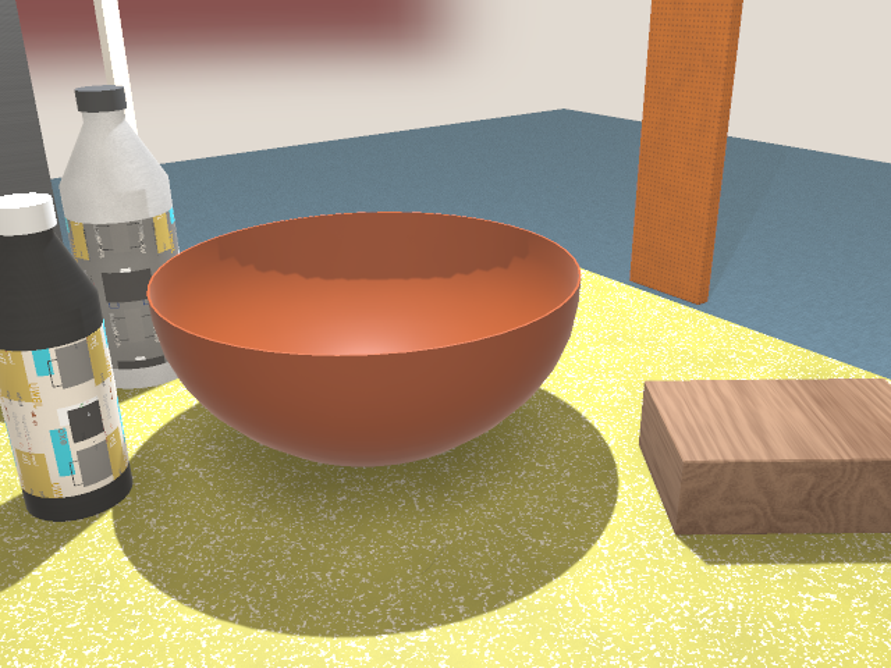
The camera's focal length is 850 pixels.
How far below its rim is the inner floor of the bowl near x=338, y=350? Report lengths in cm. 10
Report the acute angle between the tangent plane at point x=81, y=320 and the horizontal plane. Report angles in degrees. 90
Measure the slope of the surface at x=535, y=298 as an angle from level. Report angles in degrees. 70
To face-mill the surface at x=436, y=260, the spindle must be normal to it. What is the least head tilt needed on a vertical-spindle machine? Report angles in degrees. 71
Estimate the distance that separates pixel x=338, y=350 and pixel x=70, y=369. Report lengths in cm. 21
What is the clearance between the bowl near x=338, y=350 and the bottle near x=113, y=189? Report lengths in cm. 4
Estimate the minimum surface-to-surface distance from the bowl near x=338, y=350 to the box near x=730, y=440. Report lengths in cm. 5
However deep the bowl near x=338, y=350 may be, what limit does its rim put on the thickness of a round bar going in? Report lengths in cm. 24
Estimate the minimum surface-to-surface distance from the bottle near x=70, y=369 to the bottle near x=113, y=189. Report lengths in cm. 10
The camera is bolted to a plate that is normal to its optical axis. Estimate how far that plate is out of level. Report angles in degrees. 67
